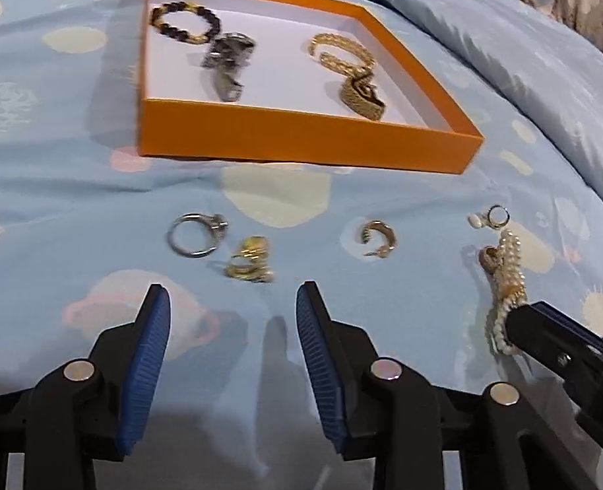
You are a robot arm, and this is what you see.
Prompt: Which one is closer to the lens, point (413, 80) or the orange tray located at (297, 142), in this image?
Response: The orange tray located at (297, 142).

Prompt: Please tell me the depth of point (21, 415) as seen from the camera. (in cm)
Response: 6.5 cm.

